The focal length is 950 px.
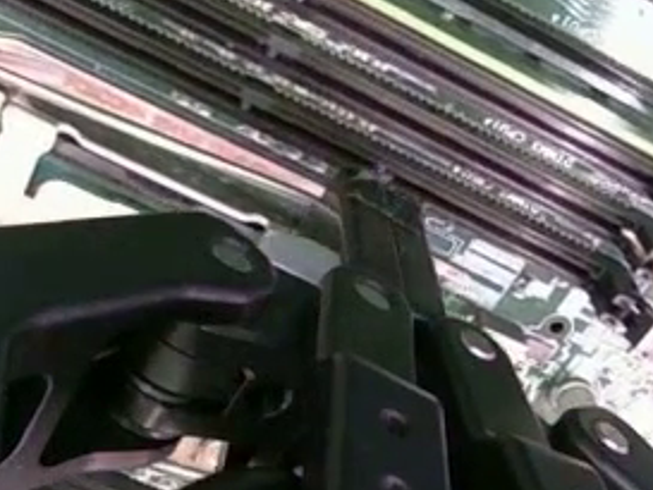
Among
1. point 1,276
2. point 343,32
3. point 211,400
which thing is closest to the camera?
point 1,276

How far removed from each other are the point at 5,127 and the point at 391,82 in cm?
6.5

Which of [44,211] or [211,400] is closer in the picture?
[211,400]

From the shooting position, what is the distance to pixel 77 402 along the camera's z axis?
108 mm

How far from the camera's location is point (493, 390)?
11.9 centimetres

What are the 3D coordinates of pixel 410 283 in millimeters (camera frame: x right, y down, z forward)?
(12, 6, 138)

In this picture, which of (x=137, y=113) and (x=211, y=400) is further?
(x=137, y=113)

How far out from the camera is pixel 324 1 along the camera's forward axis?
0.495 ft

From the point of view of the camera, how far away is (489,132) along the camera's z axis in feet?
0.536

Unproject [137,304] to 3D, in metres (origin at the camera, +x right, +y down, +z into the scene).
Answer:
(-0.020, 0.006, 0.100)

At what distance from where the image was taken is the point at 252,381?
11.4cm

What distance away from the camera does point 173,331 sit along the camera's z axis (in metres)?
0.108

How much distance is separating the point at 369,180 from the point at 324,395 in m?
0.072

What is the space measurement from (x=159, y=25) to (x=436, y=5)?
0.046m

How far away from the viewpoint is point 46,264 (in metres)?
0.097

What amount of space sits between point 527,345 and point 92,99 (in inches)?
3.61

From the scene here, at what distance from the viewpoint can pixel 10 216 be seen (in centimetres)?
16.6

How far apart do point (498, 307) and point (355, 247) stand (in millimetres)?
52

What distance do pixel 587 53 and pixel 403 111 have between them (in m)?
0.030

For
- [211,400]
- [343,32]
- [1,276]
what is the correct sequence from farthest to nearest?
1. [343,32]
2. [211,400]
3. [1,276]

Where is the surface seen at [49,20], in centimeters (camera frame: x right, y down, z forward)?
(-4.5, -3.6, 15.2)

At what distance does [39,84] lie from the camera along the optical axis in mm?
159

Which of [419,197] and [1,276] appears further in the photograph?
[419,197]
